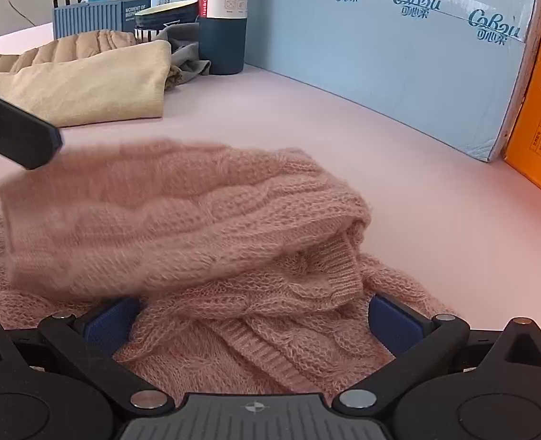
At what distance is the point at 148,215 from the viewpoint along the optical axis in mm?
147

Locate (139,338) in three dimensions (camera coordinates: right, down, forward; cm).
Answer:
(-5.1, 4.7, 12.8)

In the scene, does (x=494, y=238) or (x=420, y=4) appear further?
(x=420, y=4)

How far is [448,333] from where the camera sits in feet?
0.265

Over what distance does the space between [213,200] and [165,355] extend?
0.239 ft

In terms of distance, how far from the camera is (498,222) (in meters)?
0.248

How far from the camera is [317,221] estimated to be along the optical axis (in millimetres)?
151

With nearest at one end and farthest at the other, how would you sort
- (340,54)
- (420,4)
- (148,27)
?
1. (420,4)
2. (340,54)
3. (148,27)

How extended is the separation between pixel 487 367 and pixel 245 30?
486 millimetres

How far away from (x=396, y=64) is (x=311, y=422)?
390mm

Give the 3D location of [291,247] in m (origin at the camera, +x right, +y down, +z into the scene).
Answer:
(0.009, 0.012, 0.150)

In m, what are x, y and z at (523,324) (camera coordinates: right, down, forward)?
(0.070, 0.029, 0.077)

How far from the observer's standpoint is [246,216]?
16.0 centimetres

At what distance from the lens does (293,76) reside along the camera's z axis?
465 mm

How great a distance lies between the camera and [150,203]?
152 mm

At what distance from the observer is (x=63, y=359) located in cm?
6.6

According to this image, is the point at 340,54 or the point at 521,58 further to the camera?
the point at 340,54

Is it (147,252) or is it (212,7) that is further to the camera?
(212,7)

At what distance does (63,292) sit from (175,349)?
0.166 feet

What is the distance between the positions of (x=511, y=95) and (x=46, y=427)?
0.395 metres

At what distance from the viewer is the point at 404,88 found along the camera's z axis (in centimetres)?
36.1

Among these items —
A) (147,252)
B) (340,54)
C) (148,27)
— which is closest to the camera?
(147,252)

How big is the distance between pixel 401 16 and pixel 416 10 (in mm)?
19
